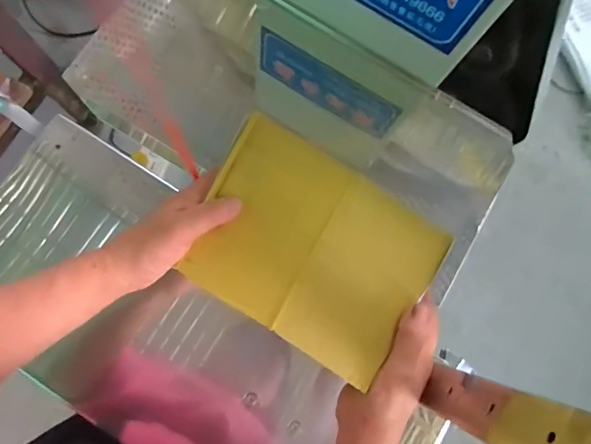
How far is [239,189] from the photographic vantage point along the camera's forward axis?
389 millimetres

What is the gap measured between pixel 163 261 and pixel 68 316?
0.269ft

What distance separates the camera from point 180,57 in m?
1.139

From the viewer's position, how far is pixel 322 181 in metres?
0.399

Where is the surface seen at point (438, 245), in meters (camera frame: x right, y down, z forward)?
(0.128, 0.021, 0.396)

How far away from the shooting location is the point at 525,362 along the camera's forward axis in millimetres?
1272

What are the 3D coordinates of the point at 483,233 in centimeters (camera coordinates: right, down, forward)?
(56.4, 3.3, 133.1)

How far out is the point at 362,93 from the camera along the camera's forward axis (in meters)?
0.655

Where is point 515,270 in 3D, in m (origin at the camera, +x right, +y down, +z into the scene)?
(0.649, 0.143, 1.313)

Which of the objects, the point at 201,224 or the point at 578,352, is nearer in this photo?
the point at 201,224

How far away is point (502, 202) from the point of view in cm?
133.0

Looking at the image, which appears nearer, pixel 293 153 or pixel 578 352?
pixel 293 153

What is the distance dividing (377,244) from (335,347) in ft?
0.317

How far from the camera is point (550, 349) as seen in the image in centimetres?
126.6

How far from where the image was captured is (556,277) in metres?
1.287

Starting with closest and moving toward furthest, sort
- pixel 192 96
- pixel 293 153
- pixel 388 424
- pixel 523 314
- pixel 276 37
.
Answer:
pixel 388 424
pixel 293 153
pixel 276 37
pixel 192 96
pixel 523 314

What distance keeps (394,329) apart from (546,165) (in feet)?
3.901

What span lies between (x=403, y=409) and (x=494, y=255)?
108.6 cm

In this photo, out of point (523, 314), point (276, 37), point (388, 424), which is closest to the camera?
point (388, 424)

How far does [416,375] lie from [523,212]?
43.56 inches

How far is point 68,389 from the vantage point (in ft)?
1.931

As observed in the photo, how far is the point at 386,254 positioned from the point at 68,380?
1.525ft

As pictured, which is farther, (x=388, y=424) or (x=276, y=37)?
(x=276, y=37)
